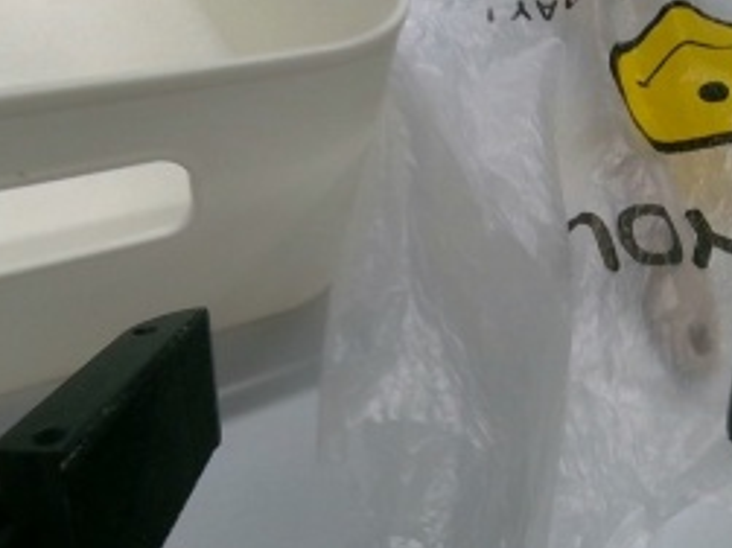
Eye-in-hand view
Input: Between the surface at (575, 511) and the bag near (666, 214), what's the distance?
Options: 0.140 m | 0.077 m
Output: 0.140 m
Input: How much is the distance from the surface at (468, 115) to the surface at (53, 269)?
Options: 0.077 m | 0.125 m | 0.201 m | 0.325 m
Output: 0.201 m
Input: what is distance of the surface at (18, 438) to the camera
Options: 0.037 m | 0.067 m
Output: 0.067 m
